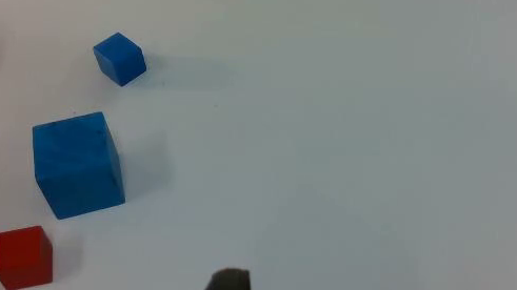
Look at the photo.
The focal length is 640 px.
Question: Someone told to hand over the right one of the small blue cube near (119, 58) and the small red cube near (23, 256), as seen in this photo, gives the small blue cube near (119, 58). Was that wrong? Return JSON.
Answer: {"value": "no"}

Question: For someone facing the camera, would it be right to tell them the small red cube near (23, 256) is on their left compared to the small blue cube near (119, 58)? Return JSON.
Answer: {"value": "no"}

